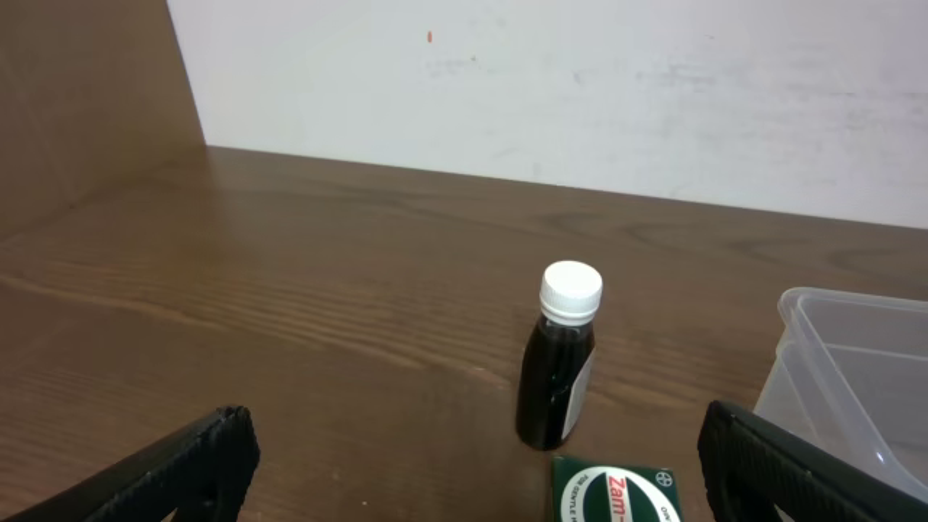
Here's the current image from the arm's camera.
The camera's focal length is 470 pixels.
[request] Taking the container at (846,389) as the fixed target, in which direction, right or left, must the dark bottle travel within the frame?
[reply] right
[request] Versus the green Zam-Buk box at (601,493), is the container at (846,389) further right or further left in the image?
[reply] right
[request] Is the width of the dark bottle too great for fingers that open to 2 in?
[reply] no
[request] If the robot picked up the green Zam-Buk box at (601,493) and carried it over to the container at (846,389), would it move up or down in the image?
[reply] up
